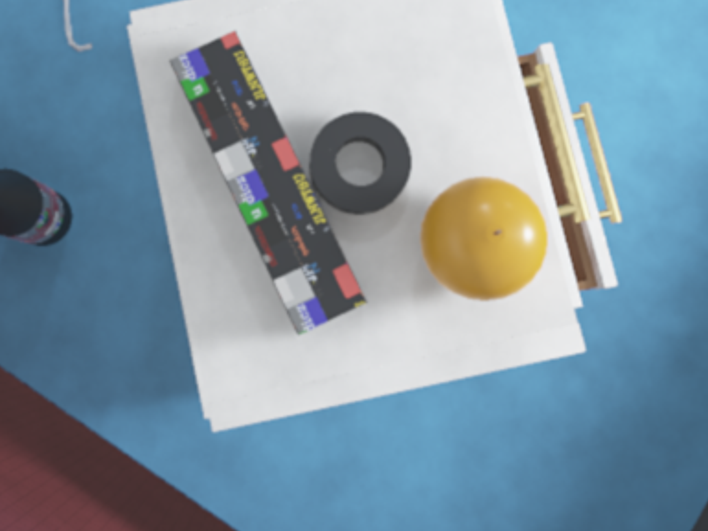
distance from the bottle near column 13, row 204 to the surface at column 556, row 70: 50.9 cm
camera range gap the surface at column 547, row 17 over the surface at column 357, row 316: 38.3 cm
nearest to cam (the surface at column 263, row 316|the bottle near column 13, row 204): the surface at column 263, row 316
